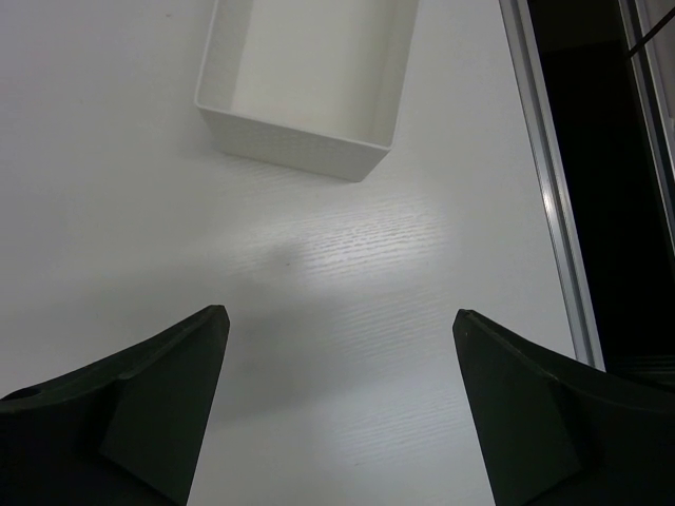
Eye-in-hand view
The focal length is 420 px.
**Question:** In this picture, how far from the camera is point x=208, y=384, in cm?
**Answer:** 12.8 cm

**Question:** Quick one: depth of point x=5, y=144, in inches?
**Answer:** 12.2 in

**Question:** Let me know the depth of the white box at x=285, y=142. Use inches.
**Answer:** 10.7 in

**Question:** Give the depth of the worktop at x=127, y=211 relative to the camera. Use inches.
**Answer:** 12.6 in

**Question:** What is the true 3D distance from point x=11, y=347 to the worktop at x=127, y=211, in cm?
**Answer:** 13.2 cm

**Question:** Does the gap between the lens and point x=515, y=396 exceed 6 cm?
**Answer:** yes

